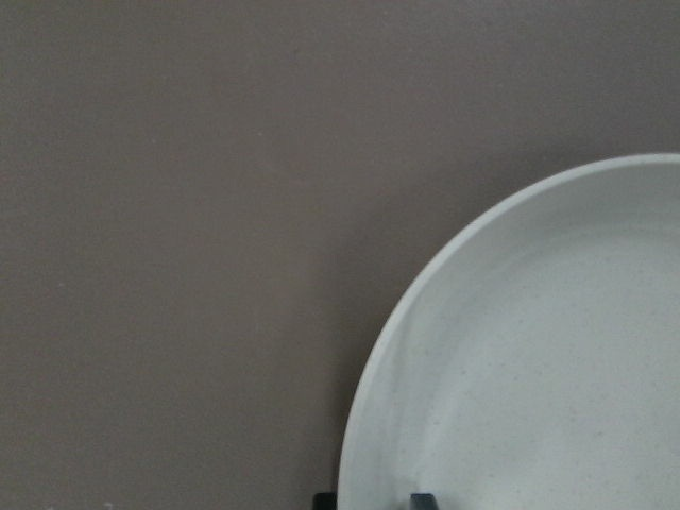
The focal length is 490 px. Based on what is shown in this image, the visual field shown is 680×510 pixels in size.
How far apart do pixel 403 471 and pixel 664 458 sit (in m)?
0.086

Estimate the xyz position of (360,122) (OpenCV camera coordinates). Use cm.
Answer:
(0.7, -4.6, 17.0)

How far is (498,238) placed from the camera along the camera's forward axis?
150 millimetres

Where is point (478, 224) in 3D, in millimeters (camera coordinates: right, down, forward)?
(41, -10, 146)

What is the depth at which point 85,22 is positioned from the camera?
169mm

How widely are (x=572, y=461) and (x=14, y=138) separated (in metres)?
0.212

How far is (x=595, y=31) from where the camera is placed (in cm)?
17.6

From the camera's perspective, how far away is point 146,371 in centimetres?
16.0

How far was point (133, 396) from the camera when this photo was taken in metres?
0.159

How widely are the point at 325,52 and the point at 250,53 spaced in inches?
1.02

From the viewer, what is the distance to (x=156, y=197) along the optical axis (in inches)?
6.50

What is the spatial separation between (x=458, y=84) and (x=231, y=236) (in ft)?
0.310

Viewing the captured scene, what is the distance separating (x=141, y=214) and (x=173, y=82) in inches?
1.83

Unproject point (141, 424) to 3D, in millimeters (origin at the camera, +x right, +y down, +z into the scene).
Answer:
(-64, 53, 159)

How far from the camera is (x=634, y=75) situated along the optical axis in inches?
6.91

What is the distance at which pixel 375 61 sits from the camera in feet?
0.564

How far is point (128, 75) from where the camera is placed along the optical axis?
16.8 cm

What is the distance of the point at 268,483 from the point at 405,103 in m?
0.135
